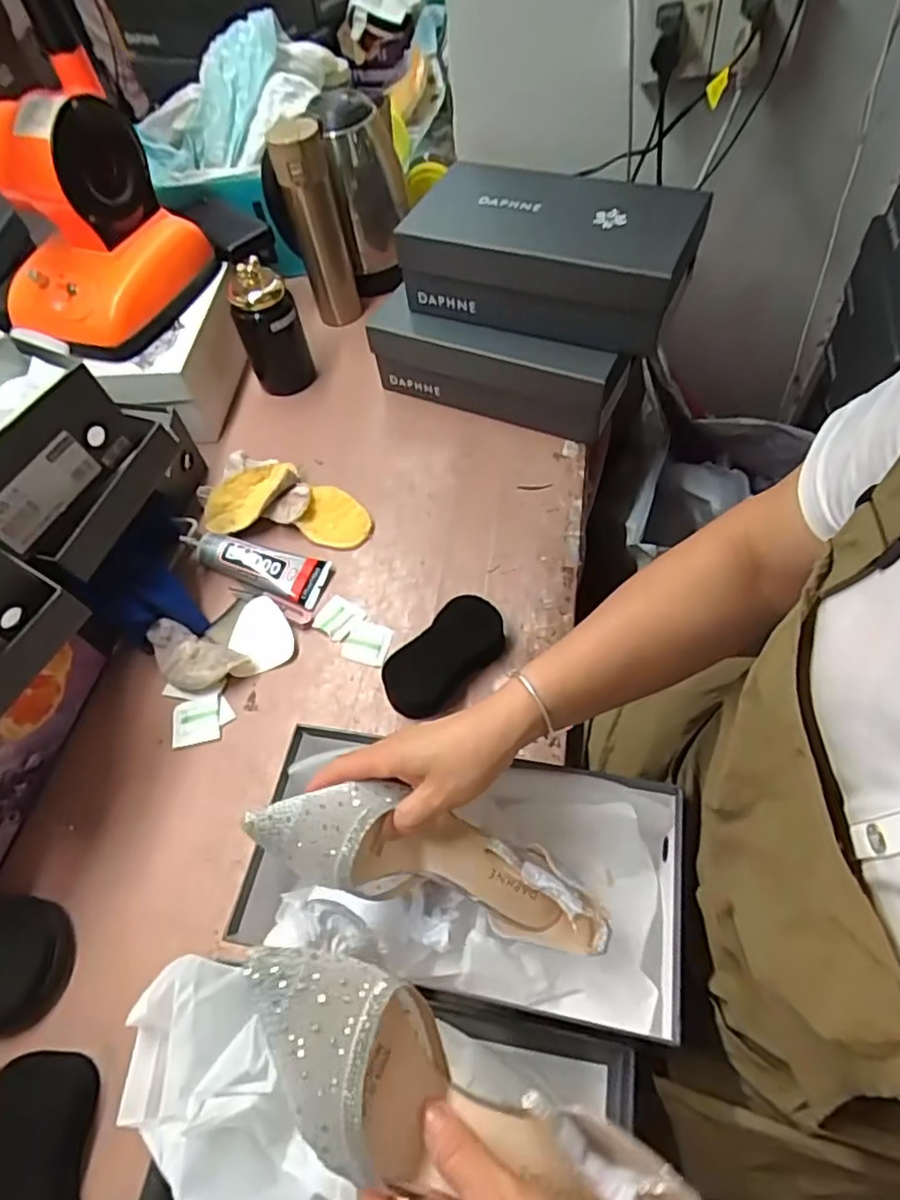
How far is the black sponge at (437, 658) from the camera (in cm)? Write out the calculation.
Edges: (393, 710), (499, 611)
Real size parallel to the image plane ≈ 13.9 cm
Size in the image = √((499 - 393)² + (710 - 611)²) = 145 px
Focal length ≈ 640 px
Distance = focal length · real size / size in the image = 640 · 13.9 / 145 = 61.4 cm
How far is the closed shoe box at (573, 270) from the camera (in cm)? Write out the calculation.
Edges: (395, 230), (685, 278)
Real size parallel to the image plane ≈ 32.6 cm
Size in the image = √((685 - 395)² + (278 - 230)²) = 294 px
Distance = focal length · real size / size in the image = 640 · 32.6 / 294 = 71.0 cm
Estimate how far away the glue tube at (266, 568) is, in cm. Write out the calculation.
Edges: (183, 539), (326, 589)
Real size parallel to the image plane ≈ 16.3 cm
Size in the image = √((326 - 183)² + (589 - 539)²) = 151 px
Distance = focal length · real size / size in the image = 640 · 16.3 / 151 = 69.1 cm
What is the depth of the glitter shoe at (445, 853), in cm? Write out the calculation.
Edges: (243, 820), (604, 916)
Real size parallel to the image plane ≈ 24.9 cm
Size in the image = √((604 - 243)² + (916 - 820)²) = 374 px
Distance = focal length · real size / size in the image = 640 · 24.9 / 374 = 42.6 cm
